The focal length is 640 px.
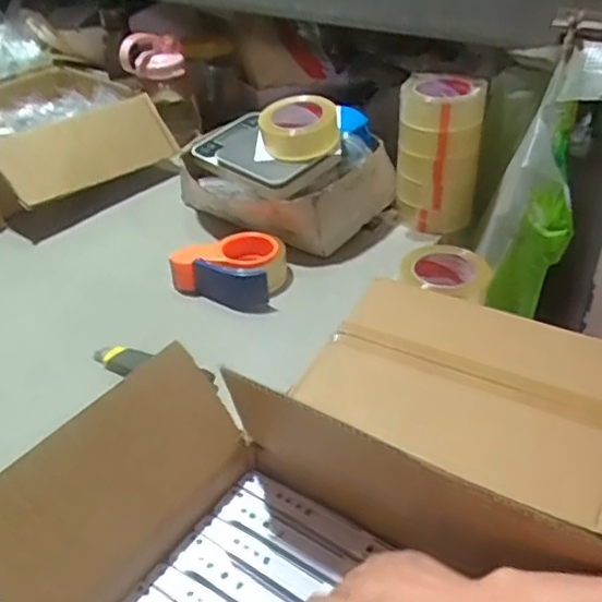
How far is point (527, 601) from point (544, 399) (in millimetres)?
270

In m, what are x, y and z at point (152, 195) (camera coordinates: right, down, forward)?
(-0.260, -0.183, 1.120)

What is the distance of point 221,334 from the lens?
2.647 ft

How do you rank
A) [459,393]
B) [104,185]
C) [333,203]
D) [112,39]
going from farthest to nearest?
1. [112,39]
2. [104,185]
3. [333,203]
4. [459,393]

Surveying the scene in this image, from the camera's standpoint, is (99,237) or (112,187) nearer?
(99,237)

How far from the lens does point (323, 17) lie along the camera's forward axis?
1.049 m

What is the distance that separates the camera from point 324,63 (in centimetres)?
143.4

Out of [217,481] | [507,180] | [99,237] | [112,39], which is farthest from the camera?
[112,39]

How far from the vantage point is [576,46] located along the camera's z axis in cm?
78.2

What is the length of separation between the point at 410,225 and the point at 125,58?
1.955ft

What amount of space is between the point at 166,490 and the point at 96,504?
0.058m

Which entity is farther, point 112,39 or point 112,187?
point 112,39

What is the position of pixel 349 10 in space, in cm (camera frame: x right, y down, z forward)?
(7.4, -44.6, 98.5)

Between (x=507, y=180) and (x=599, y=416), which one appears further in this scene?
(x=507, y=180)

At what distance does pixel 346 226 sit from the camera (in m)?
0.920

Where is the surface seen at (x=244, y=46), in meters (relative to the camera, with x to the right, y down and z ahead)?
(-0.125, -0.569, 1.434)

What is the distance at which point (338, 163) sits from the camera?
963 millimetres

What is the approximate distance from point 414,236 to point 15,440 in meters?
0.608

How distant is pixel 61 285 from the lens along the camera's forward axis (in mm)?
903

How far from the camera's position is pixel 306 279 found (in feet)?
2.860

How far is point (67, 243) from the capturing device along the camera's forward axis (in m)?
1.007

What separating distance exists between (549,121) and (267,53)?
2.567 feet

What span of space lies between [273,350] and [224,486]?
0.242 meters
